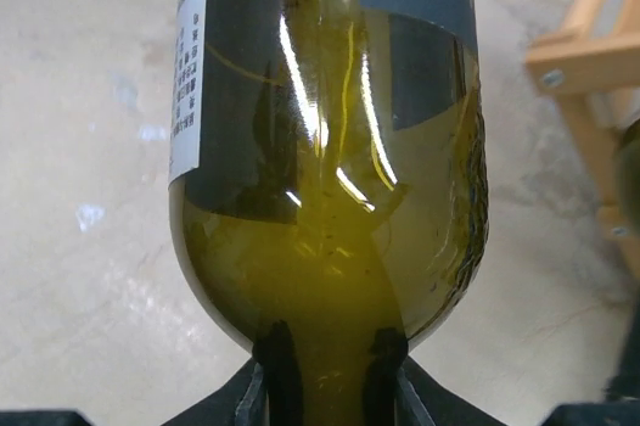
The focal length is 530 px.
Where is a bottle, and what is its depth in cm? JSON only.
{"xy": [326, 171], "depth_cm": 10.2}
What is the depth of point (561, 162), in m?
0.38
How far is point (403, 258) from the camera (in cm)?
10.6
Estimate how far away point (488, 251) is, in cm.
35.2
